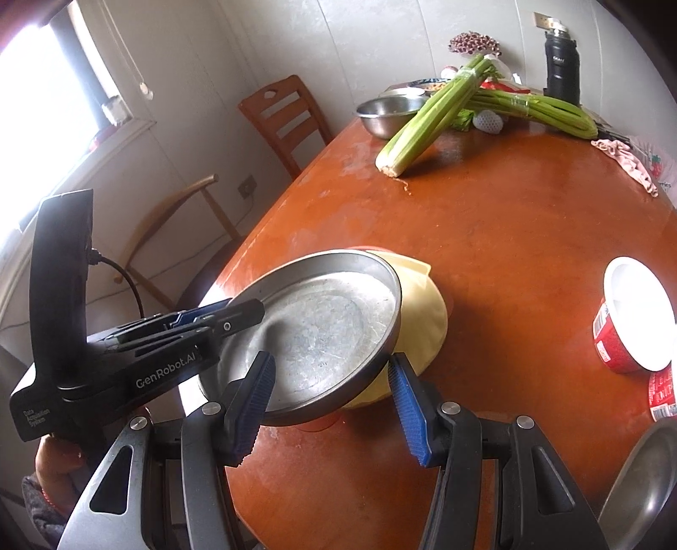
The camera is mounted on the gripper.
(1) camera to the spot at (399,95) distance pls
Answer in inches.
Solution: 17.3 inches.
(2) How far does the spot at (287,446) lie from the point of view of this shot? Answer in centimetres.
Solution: 18.0 centimetres.
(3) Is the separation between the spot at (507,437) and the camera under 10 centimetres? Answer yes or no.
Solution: Yes.
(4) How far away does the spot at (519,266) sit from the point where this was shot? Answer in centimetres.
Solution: 21.0 centimetres.
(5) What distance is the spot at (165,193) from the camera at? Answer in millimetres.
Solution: 761 millimetres.
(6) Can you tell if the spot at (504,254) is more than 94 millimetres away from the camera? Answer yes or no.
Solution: Yes.
